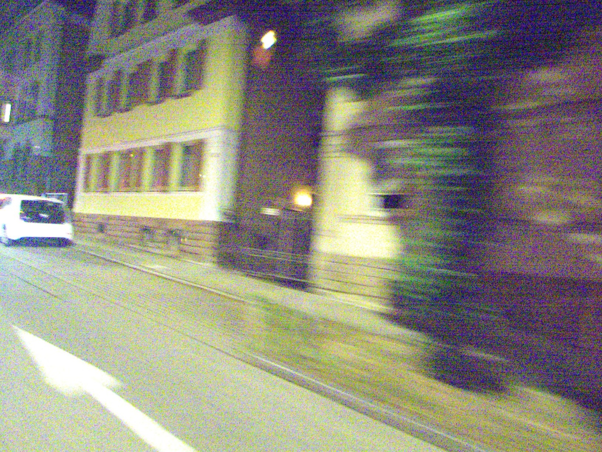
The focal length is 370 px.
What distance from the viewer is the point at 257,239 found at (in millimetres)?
12300

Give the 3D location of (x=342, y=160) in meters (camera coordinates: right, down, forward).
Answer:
(0.95, -1.41, 8.32)

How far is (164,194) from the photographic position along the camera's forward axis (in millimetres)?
12637

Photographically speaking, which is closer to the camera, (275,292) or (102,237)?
(275,292)

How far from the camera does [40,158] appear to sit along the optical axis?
20.0 meters

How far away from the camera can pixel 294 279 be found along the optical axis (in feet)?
30.1

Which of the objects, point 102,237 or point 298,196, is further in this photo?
point 102,237

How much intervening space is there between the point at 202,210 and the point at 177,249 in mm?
1534

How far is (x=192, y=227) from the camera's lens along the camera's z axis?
37.9 ft

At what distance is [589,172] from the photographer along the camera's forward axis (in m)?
5.49

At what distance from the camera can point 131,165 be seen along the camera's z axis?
46.3 ft

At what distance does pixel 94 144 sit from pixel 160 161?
5412 mm

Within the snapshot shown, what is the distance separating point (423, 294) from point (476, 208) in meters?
0.98

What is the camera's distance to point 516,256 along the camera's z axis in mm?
6039

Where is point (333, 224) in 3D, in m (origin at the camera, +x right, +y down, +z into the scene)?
(0.73, -0.03, 8.37)

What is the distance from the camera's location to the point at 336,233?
8291 mm

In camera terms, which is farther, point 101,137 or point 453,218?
point 101,137

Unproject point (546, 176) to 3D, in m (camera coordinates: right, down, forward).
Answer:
(4.02, -0.79, 5.85)

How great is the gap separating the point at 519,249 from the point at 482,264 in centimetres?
297

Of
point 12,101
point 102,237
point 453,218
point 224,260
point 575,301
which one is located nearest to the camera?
point 453,218

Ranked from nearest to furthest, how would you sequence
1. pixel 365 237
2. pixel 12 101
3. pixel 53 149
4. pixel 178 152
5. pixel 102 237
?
1. pixel 365 237
2. pixel 178 152
3. pixel 102 237
4. pixel 53 149
5. pixel 12 101

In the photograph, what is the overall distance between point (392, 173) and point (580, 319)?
4.08 metres

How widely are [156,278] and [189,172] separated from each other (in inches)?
190
